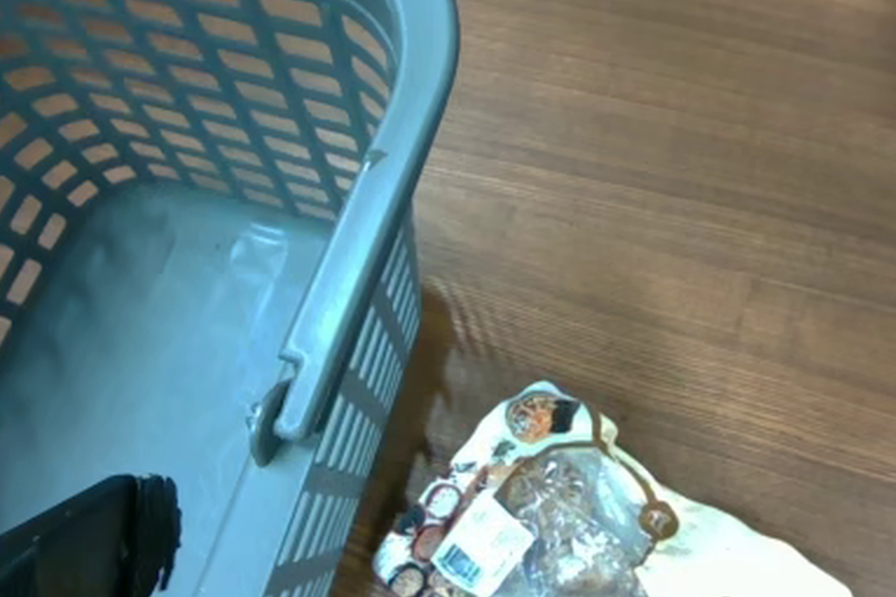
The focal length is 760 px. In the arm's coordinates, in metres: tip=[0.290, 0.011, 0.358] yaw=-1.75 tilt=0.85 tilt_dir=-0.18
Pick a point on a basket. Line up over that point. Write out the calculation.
Basket: at (122, 38)
Spot straight below the gripper: (535, 549)
Offset right in the picture ≈ -0.193 m
Offset up in the picture ≈ 0.218 m
Picture right, in the arm's axes = (cos(yaw), sin(yaw)) = (cos(-1.75), sin(-1.75)) = (-0.178, -0.984)
Picture up, in the arm's axes = (-sin(yaw), cos(yaw)) = (0.984, -0.178)
Move = offset right · picture right + offset up · picture up = -0.193 · (-0.178, -0.984) + 0.218 · (0.984, -0.178) = (0.249, 0.151) m
Goal = tip + move = (0.290, 0.011) + (0.249, 0.151) = (0.539, 0.162) m
Distance to move = √(0.249² + 0.151²) = 0.291 m
Already lined up (within 0.02 m)? 0.291 ≥ 0.02, so no
